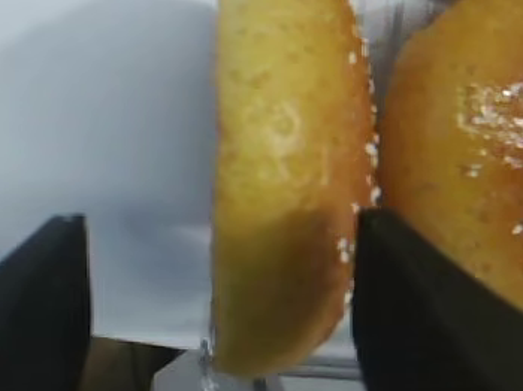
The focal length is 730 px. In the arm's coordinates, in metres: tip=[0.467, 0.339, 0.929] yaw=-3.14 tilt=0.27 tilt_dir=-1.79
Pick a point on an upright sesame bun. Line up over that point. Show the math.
Upright sesame bun: at (290, 160)
Where the gripper would land: (217, 279)
Gap right in the image ~ 0.013 m
Gap up in the image ~ 0.021 m
Image right, in the arm's axes = (cos(yaw), sin(yaw)) = (cos(-3.14), sin(-3.14)) = (-1.000, -0.002)
Image up, in the arm's axes = (-sin(yaw), cos(yaw)) = (0.002, -1.000)
Move = gap right * image right + gap up * image up = 0.013 * (-1.000, -0.002) + 0.021 * (0.002, -1.000) = (-0.013, -0.021) m
New position = tip + move = (0.467, 0.339) + (-0.013, -0.021) = (0.454, 0.318) m
Length of the move = sqrt((-0.013)**2 + (-0.021)**2) = 0.025 m
Already lined up (within 0.02 m)? 0.025 >= 0.02, so no
